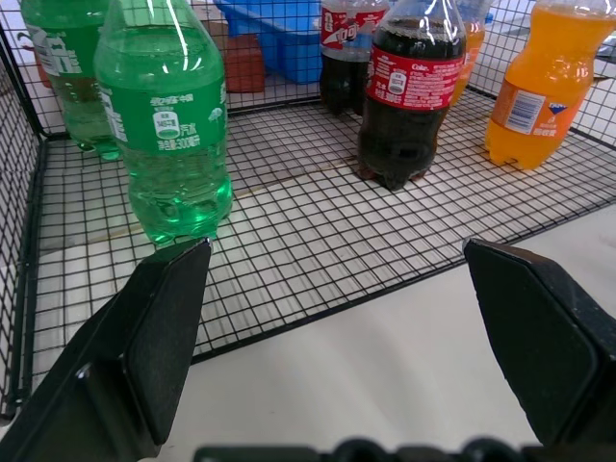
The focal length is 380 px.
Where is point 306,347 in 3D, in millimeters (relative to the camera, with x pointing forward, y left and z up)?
(184, 1, -56)

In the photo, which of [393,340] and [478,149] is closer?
[393,340]

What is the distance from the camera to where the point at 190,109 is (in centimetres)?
18.4

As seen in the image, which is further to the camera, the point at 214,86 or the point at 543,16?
the point at 543,16

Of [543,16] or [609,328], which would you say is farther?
[543,16]

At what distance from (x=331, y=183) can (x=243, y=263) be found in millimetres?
107

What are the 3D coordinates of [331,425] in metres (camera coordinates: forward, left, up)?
(0.157, -0.010, -0.080)

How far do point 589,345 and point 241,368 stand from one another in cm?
14.2

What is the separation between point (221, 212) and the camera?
0.775 feet

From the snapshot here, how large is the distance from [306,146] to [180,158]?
159mm

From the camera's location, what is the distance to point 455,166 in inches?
12.82

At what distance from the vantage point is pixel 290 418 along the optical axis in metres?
0.158

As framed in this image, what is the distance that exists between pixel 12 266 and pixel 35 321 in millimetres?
49

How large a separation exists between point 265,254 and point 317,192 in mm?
78

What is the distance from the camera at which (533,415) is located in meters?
0.074

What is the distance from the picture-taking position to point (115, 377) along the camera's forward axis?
0.060 m

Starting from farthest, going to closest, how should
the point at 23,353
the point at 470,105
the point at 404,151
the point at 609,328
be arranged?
1. the point at 470,105
2. the point at 404,151
3. the point at 23,353
4. the point at 609,328

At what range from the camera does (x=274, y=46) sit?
1.403ft

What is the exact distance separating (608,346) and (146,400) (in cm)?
7.7

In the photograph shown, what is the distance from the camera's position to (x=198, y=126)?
0.192 m

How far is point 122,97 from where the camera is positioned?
181mm

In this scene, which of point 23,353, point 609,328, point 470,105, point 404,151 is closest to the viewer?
point 609,328

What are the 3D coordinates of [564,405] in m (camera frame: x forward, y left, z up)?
(0.066, -0.045, -0.031)
